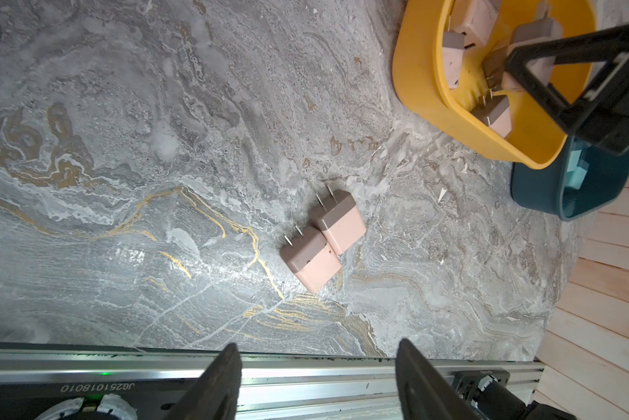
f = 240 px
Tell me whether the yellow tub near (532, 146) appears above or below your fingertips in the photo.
In the photo, the yellow tub near (532, 146) is above the fingertips.
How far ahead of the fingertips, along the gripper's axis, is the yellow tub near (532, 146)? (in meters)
Close to 0.224 m.
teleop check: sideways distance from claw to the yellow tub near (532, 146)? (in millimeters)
That's 255 mm right.
